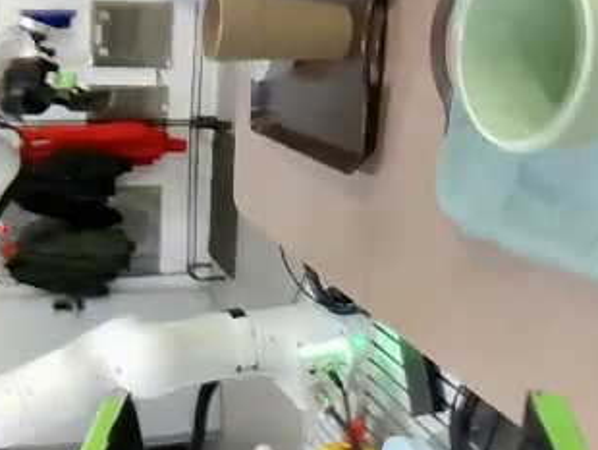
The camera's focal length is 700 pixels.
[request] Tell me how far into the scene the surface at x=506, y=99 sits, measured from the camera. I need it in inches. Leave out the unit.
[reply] 12.4
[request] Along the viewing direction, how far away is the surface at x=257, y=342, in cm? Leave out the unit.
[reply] 108.2
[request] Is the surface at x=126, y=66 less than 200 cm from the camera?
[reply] no
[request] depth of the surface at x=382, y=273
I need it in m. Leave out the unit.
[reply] 0.742
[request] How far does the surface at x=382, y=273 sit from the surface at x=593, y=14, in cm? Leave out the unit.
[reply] 52.3
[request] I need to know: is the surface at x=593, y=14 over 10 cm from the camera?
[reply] yes
